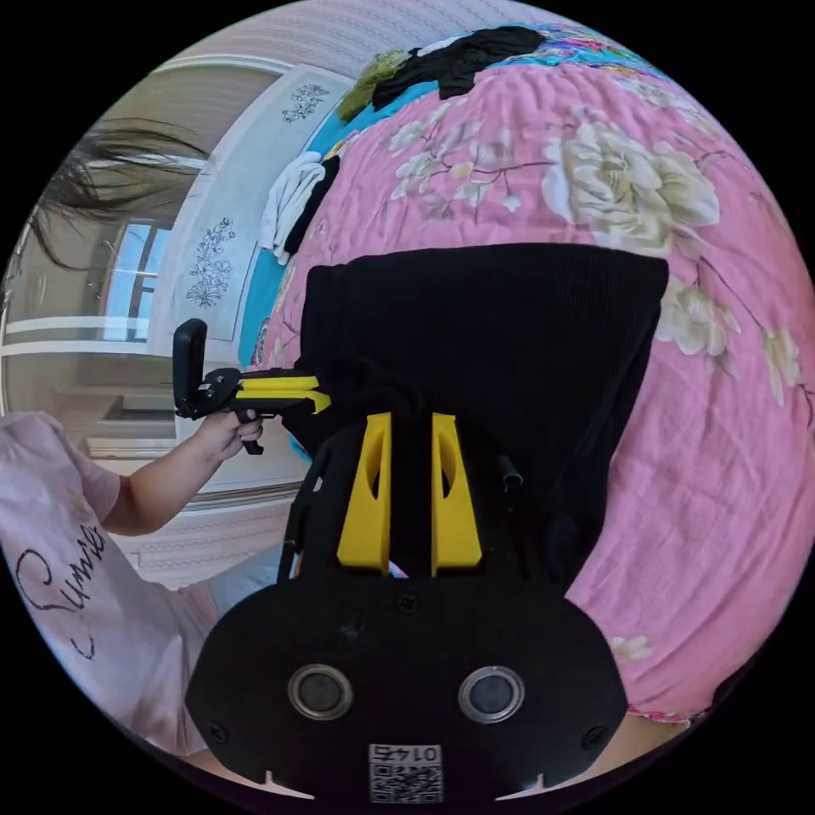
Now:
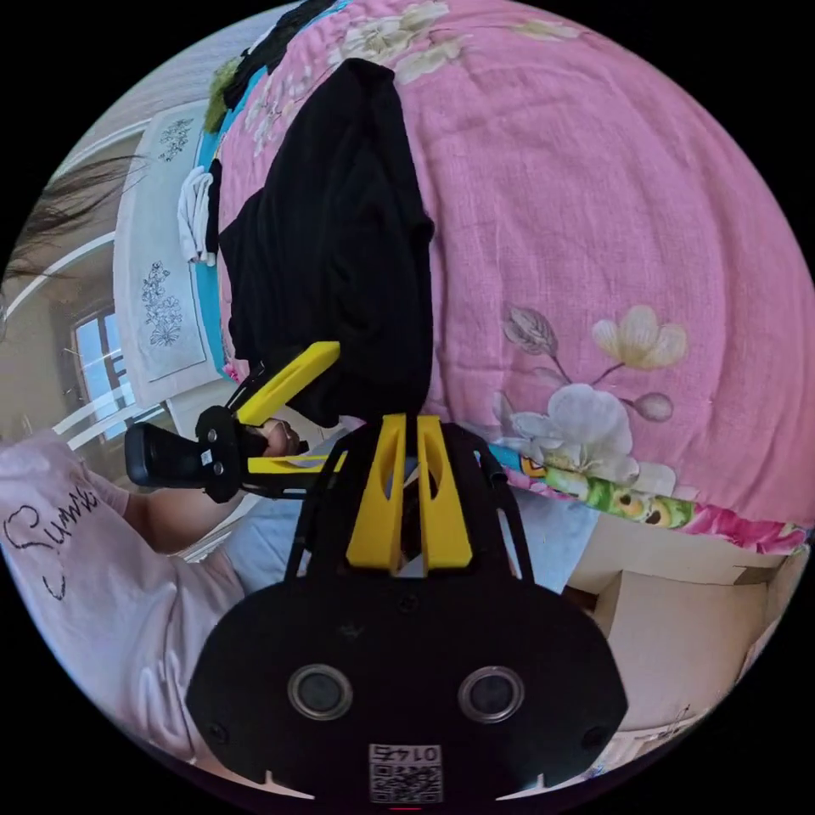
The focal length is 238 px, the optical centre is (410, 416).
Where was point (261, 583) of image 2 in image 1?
hidden
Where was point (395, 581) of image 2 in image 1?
on the gripper
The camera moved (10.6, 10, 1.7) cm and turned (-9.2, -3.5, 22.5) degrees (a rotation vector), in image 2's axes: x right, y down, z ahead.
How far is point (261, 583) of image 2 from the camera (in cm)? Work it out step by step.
In image 1: hidden, so can't triangulate
Depth by eye: about 22.1 cm
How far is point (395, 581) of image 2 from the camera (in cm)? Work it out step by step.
In image 1: it moves with the camera, so can't triangulate
Depth by eye: about 4.8 cm
